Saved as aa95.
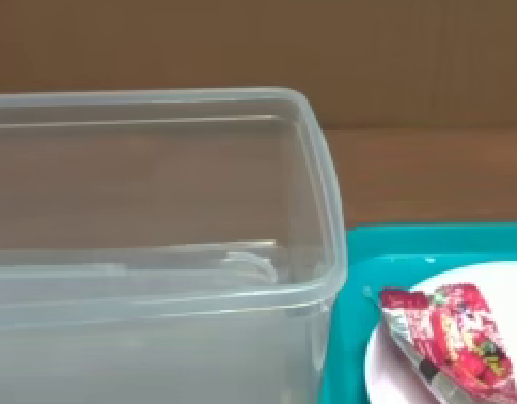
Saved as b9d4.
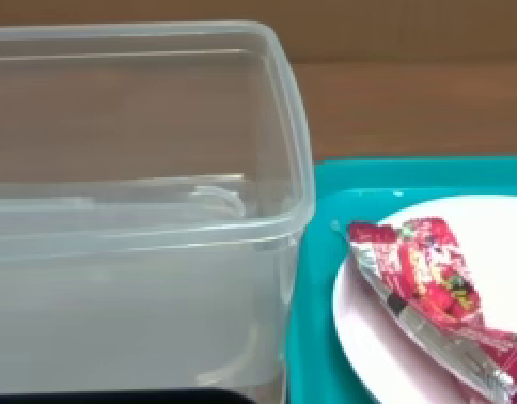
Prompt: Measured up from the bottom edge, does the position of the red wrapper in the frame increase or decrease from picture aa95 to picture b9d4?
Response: Increase.

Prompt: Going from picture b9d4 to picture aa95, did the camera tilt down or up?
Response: Up.

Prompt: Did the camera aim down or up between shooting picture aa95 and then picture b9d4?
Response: Down.

